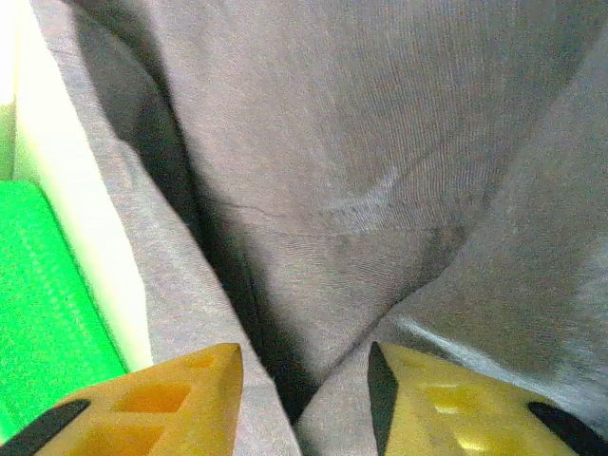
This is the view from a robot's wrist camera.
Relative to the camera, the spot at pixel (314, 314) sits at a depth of 12.6 cm.
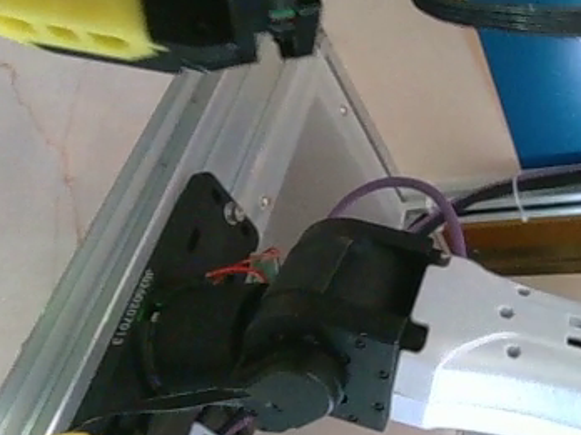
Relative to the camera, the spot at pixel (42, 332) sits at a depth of 29.8 cm.
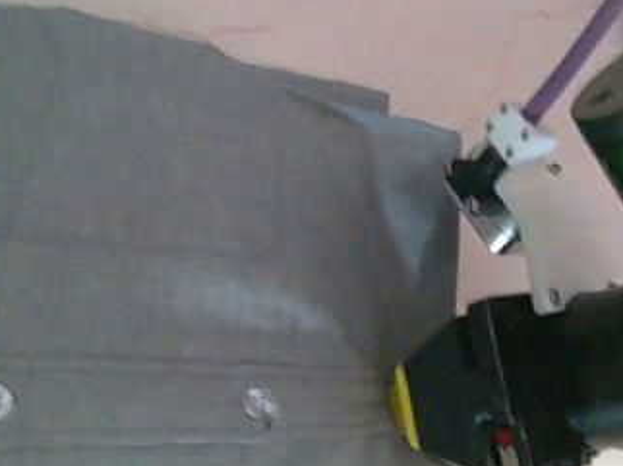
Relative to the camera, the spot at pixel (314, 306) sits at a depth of 33.0 cm.
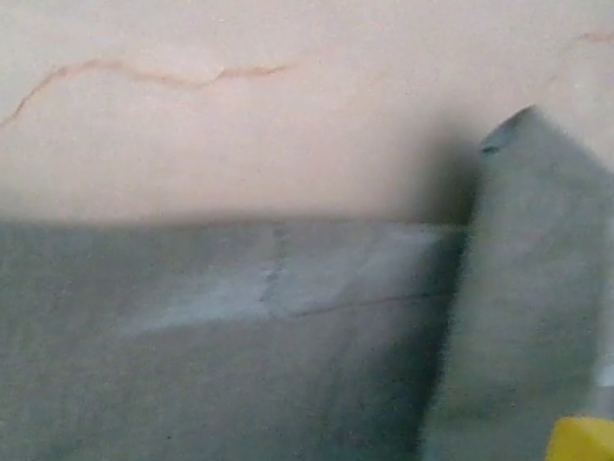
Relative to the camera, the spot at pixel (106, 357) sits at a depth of 15.0 cm.
